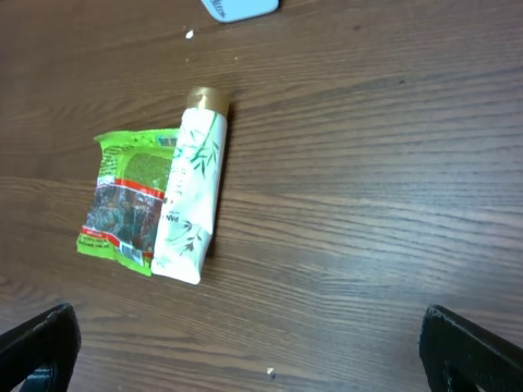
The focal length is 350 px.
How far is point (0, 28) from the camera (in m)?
0.72
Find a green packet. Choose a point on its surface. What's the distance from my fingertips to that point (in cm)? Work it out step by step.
Where the fingertips would meet: at (246, 323), depth: about 9.5 cm
Green packet: at (118, 229), depth: about 42.8 cm
Forward = object depth - fingertip depth = 42.8 - 9.5 = 33.3 cm
Right of the fingertips: about -15.6 cm
Down from the fingertips: about 0.8 cm
Straight-line distance = sqrt(forward^2 + right^2 + down^2) = sqrt(33.3^2 + (-15.6)^2 + 0.8^2) = 36.8 cm
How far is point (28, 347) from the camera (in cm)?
7.5
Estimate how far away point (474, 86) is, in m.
0.30
